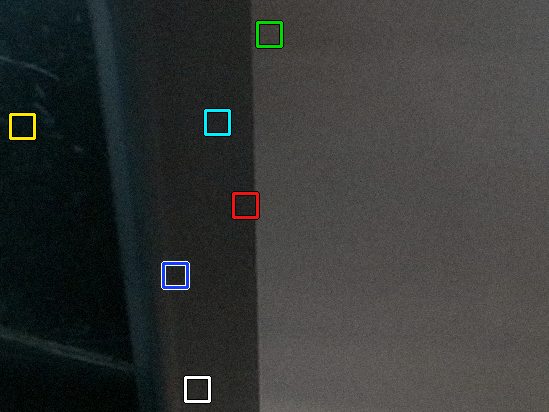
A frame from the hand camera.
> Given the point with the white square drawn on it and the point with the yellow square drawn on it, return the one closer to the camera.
The point with the white square drawn on it
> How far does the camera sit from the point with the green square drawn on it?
28 centimeters
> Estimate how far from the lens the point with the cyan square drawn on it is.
17 centimeters
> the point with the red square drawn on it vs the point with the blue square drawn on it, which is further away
The point with the red square drawn on it
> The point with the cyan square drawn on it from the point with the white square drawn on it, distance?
5 centimeters
